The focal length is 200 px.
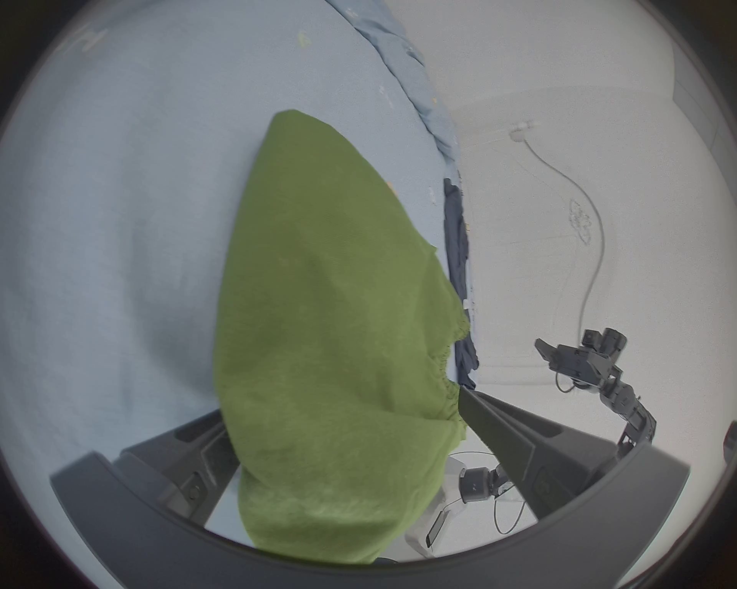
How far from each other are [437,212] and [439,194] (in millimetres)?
90

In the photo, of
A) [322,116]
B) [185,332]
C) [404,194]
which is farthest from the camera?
[404,194]

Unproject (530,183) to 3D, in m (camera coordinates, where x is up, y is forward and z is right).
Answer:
(0.546, 0.724, 0.797)

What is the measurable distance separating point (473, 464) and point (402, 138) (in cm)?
111.6

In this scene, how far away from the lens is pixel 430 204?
0.390 m

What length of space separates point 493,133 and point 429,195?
1089mm

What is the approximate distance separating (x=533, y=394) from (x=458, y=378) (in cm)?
48.7

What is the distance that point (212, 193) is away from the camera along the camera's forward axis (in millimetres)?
73

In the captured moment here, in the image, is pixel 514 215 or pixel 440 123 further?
pixel 514 215

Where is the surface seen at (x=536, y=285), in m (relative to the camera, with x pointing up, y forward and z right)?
(0.039, 0.672, 0.700)

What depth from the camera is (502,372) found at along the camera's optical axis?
69.7 cm

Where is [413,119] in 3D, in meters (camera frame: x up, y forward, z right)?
(0.437, 0.391, 0.113)

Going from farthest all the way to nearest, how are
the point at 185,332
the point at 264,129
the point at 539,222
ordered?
the point at 539,222 → the point at 264,129 → the point at 185,332

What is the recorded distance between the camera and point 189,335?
0.064 m

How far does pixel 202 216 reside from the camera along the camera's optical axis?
0.070 metres

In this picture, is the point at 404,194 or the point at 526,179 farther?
the point at 526,179

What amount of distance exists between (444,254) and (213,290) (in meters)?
0.457

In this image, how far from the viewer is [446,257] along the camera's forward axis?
18.00 inches

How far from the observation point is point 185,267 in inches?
2.54

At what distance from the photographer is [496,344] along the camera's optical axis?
735 mm

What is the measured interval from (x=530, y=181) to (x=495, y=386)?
98.1 centimetres

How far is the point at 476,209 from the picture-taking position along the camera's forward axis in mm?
884

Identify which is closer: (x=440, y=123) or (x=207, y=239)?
(x=207, y=239)
